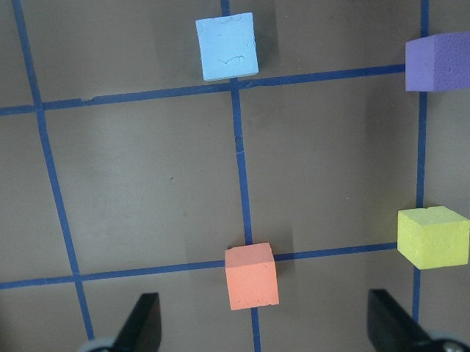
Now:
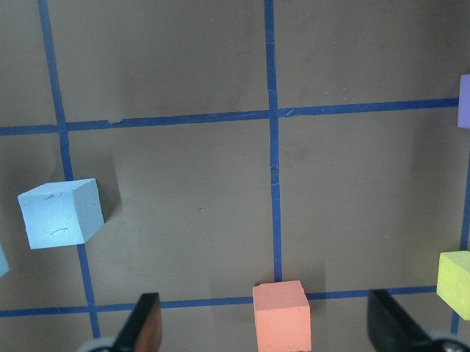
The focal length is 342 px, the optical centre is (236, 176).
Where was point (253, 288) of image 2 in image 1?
[226, 251]
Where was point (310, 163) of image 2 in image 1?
[271, 131]
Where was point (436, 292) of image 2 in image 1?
[397, 249]
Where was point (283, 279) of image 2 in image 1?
[253, 241]
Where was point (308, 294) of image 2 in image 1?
[277, 255]
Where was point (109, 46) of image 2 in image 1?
[77, 29]
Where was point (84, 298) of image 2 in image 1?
[69, 267]
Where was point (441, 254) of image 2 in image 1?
[399, 212]
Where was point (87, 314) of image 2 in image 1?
[73, 283]
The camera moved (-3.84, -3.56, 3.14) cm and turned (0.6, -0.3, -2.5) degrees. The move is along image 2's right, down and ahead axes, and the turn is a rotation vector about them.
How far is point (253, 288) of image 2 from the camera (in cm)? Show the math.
Match in image 1: (226, 251)
Lens distortion: small
With the camera's turn undone = (226, 251) rotated by (-0.6, 0.3, 2.5) degrees = (224, 254)
Parallax in y = 254 - 288 = -34 px
Pixels from centre = 254 - 176 = 78 px
Depth = (focal length * move down - pixels from centre * move ahead) / parallax = (342 * (-3.56) - 78 * 3.14) / (-34) = (-1217.52 - 244.92) / (-34) = -1462.44 / (-34) = 43.0 cm
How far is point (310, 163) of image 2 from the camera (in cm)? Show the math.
Match in image 1: (271, 131)
Lens distortion: small
With the camera's turn undone = (271, 131) rotated by (-0.6, 0.3, 2.5) degrees = (275, 136)
Parallax in x = 275 - 310 = -35 px
Pixels from centre = 275 - 236 = 39 px
Depth = (focal length * move right - pixels from centre * move ahead) / parallax = (342 * (-3.84) - 39 * 3.14) / (-35) = (-1313.28 - 122.46) / (-35) = -1435.74 / (-35) = 41.0 cm
